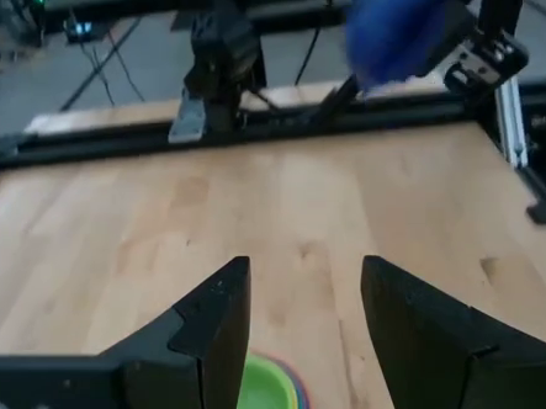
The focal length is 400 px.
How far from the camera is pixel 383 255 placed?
39.4 centimetres

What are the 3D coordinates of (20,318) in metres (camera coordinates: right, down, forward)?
(-0.251, 0.113, 0.390)

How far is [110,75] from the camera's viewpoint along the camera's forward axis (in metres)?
3.11

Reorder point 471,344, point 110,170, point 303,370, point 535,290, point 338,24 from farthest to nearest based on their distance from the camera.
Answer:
point 338,24 > point 110,170 > point 535,290 > point 303,370 > point 471,344

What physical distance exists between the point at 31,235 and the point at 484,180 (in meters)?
0.55

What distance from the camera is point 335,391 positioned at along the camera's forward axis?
0.982 ft

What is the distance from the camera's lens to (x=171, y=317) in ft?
0.23

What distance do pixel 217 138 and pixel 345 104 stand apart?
0.613ft

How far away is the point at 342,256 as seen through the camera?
0.40 metres

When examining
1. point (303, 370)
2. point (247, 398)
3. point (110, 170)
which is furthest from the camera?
point (110, 170)

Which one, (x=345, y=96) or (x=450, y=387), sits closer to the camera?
(x=450, y=387)

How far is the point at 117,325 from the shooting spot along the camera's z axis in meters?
0.37

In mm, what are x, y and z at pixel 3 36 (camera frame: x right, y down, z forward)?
(-2682, -1671, 3935)

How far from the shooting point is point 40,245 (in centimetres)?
46.9

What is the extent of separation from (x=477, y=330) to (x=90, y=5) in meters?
1.00

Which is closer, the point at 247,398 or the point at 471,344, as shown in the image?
the point at 471,344

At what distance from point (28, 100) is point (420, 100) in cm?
322.0

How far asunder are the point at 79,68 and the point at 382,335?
389.7cm

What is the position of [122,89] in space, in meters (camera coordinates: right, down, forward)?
(-1.084, -0.830, 2.875)

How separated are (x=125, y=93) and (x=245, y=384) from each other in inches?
113.91

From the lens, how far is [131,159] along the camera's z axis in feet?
1.93

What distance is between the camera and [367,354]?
31.8cm

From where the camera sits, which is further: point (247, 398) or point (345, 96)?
point (345, 96)
